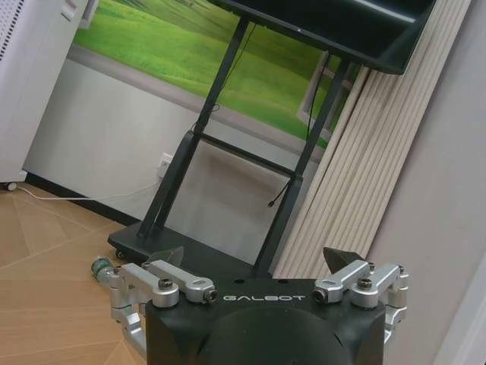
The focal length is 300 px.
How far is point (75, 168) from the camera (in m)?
1.57
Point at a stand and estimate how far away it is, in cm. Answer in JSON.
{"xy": [142, 239], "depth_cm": 123.1}
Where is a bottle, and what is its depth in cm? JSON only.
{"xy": [102, 268], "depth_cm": 94.3}
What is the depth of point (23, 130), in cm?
126.1
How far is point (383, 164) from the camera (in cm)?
138.9
